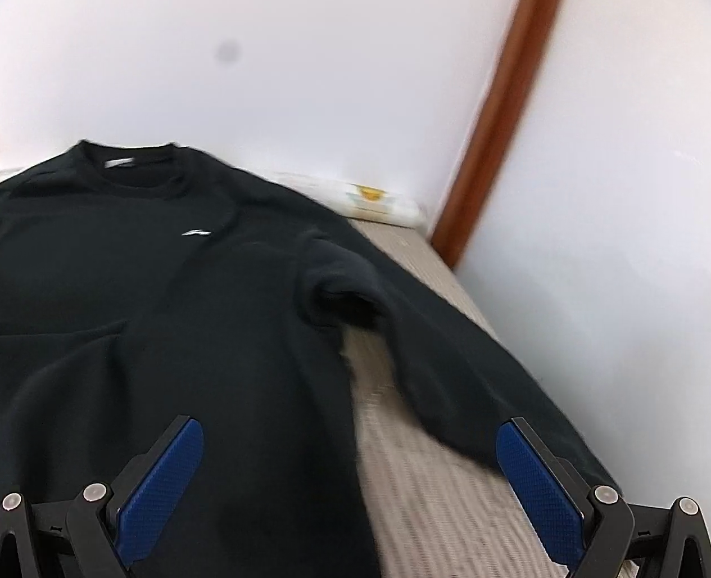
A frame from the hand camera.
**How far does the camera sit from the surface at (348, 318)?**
Approx. 12.3 in

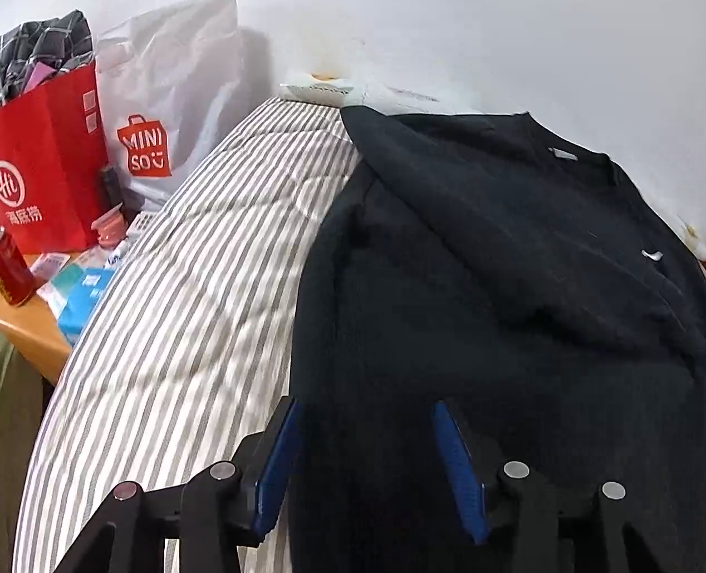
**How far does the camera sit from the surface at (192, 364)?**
Approx. 6.5 in

